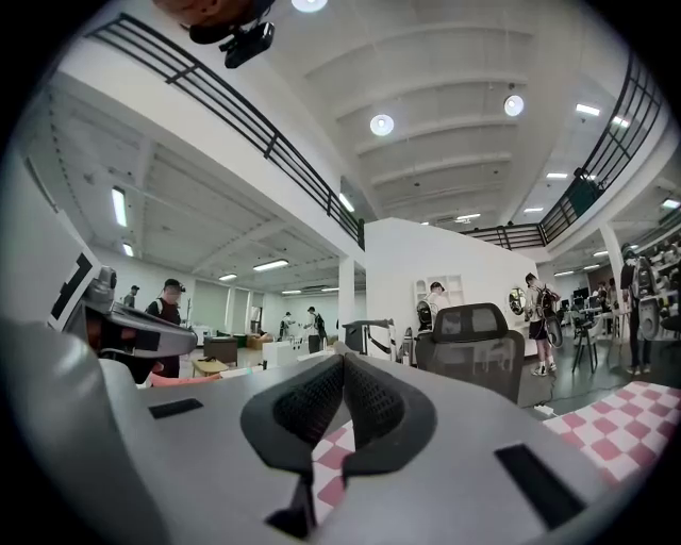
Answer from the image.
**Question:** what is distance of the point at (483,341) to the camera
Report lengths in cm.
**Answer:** The point at (483,341) sits about 58cm away.

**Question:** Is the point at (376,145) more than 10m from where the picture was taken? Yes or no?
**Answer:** no

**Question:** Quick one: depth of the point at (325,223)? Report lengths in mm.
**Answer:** Depth: 2707mm.

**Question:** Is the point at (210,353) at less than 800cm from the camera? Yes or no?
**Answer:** yes

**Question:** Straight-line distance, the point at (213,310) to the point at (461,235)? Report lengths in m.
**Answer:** Around 8.25m, point to point.

